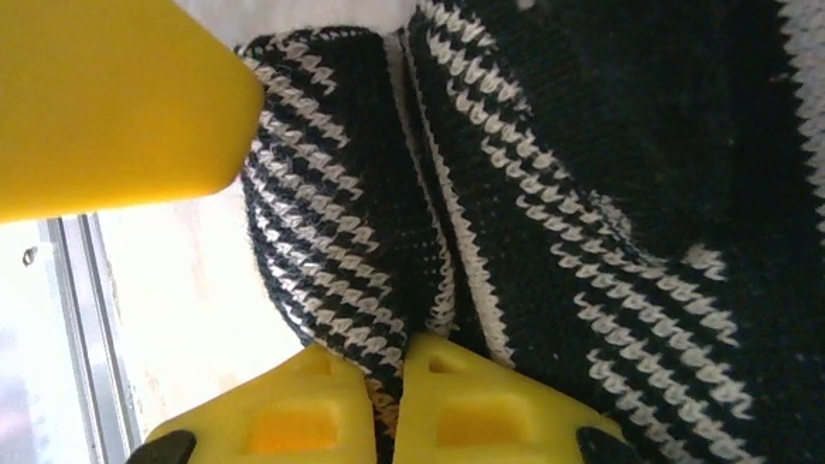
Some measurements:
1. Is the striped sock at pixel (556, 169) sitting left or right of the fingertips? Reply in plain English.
I'd say right.
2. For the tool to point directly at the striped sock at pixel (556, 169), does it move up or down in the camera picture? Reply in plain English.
Up from the camera's view.
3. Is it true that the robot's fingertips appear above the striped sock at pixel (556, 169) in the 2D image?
No.
